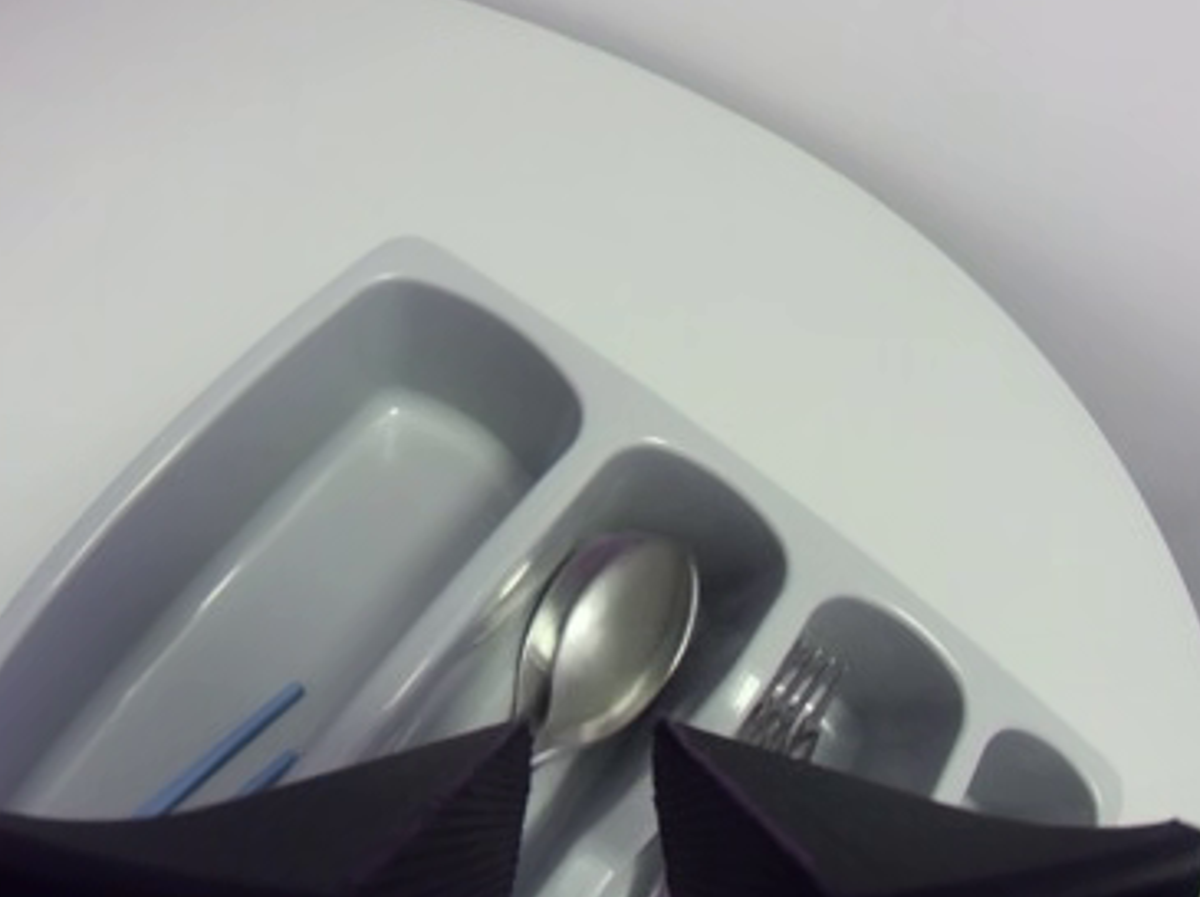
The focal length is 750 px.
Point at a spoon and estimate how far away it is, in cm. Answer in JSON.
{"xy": [606, 629], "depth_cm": 20.0}
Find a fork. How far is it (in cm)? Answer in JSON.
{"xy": [797, 685], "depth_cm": 21.0}
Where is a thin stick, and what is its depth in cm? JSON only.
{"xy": [221, 750], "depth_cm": 18.9}
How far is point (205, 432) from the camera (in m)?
0.170
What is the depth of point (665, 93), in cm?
36.0
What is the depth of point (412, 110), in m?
0.312
